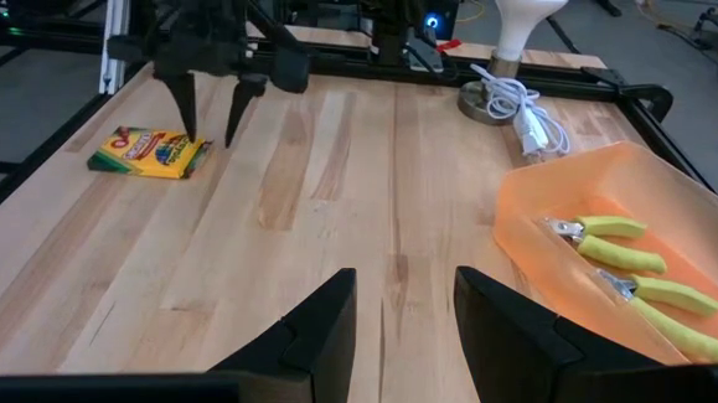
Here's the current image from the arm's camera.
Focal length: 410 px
If the orange bin seen at [615, 180] gets towed away from the middle of the image, which side goes last, left or right?
left
Is the pixel column number of the orange bin seen at [615, 180] lower than that of the image's centre column?
no
Which way should a virtual pan shift the view, left or right, so that the yellow-and-green crayon box seen at [146, 153] drifts toward the centre?
left
